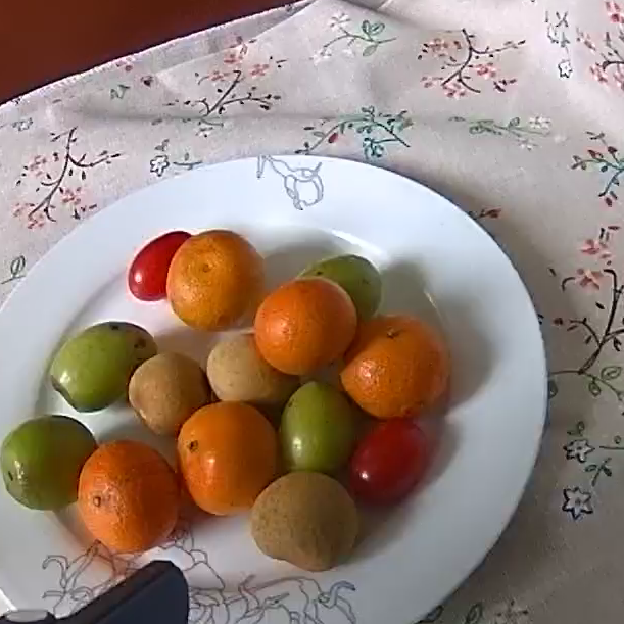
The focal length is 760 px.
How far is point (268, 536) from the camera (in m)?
0.202
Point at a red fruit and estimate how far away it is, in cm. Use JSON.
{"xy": [149, 269], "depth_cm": 25.8}
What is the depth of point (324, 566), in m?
0.204
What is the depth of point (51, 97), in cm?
34.3
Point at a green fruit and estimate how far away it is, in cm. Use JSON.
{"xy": [92, 366], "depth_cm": 23.0}
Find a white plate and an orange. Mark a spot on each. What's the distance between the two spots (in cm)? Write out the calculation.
White plate: pixel (262, 620), depth ≈ 20.1 cm
Orange: pixel (223, 444), depth ≈ 20.9 cm
Gap in the image plane ≈ 5.0 cm
Depth gap = 20.9 - 20.1 = 0.8 cm
Total distance = √(gap in the image plane² + depth gap²) = √(5.0² + 0.8²) = 5.1 cm
